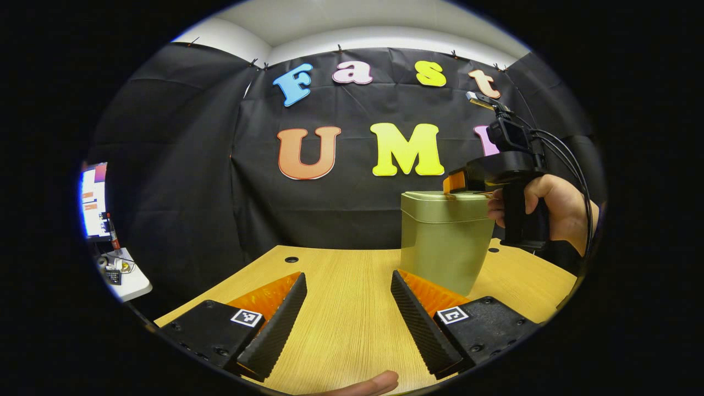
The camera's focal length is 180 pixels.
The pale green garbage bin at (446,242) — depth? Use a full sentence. Along the camera's viewing axis, the pale green garbage bin at (446,242) is 274 millimetres out.
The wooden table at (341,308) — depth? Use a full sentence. Along the camera's viewing axis, the wooden table at (341,308) is 334 millimetres out.
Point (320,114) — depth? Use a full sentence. Along the camera's viewing axis, point (320,114) is 743 millimetres out.
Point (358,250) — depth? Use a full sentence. Along the camera's viewing axis, point (358,250) is 712 millimetres out.
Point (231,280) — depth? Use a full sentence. Along the camera's viewing axis, point (231,280) is 399 millimetres out.
